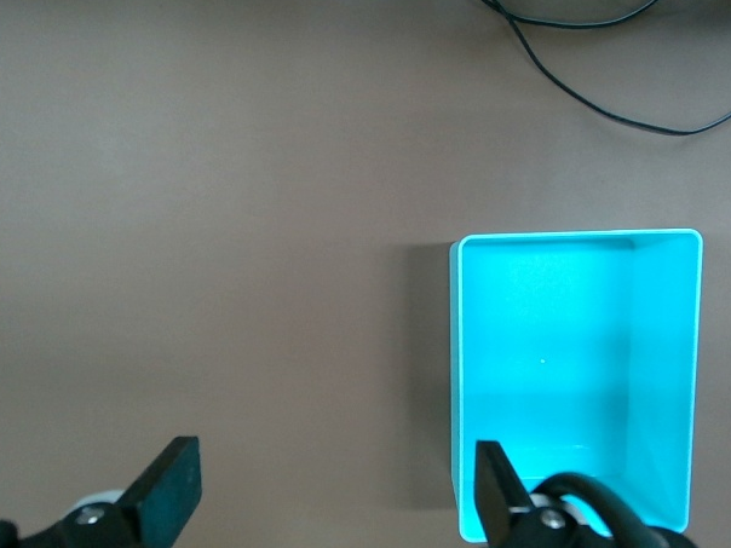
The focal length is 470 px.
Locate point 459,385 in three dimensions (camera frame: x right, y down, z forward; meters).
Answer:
(0.100, 0.119, 0.496)

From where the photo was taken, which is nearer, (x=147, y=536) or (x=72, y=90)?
(x=147, y=536)

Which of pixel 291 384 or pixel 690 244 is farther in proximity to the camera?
pixel 291 384

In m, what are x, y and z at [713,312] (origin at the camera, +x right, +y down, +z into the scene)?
(0.420, 0.047, 0.553)

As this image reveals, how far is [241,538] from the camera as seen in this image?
57.9 centimetres

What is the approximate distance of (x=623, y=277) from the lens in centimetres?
54.6

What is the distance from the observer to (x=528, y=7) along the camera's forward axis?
20.68 inches

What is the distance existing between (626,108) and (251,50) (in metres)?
0.435

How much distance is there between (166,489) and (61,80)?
0.573 m

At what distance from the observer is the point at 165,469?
127 mm

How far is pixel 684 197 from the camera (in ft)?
1.780

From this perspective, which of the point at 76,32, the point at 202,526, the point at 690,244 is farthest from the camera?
the point at 202,526

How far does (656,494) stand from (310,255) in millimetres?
465

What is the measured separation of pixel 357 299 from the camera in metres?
0.554

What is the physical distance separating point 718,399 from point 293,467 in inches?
20.75

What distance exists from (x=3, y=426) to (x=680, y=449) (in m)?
0.771

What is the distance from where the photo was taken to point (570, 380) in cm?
55.6

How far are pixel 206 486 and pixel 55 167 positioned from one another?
41.9 cm

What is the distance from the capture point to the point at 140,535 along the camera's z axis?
0.113m

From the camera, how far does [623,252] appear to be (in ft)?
1.782

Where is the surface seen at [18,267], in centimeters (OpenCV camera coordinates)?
(-40.8, -0.7, 55.2)

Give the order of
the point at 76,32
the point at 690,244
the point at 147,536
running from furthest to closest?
the point at 76,32 > the point at 690,244 > the point at 147,536

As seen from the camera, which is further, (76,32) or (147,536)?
(76,32)
